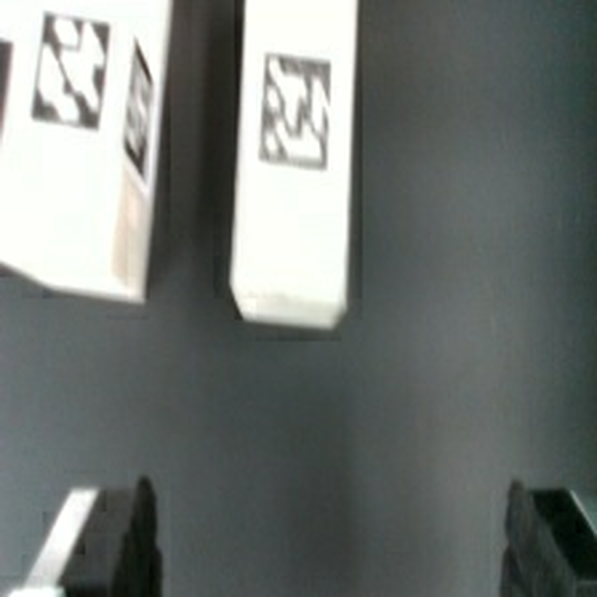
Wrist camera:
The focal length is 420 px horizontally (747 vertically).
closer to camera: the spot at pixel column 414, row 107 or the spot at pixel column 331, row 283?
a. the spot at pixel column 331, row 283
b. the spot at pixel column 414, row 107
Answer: a
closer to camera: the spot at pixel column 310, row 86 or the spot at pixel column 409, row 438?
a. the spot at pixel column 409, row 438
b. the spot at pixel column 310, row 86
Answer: b
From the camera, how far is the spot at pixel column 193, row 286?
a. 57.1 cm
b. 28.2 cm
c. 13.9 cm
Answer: c
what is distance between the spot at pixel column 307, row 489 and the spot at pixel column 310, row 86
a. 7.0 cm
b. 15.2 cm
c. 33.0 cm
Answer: a
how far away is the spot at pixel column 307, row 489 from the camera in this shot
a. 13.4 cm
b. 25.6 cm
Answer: a
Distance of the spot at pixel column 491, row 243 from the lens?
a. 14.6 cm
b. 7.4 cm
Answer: a
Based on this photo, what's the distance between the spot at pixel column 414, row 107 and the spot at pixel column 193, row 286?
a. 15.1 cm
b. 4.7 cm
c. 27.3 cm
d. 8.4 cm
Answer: d
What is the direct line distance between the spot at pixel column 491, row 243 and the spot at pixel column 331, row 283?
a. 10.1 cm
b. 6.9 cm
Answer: b
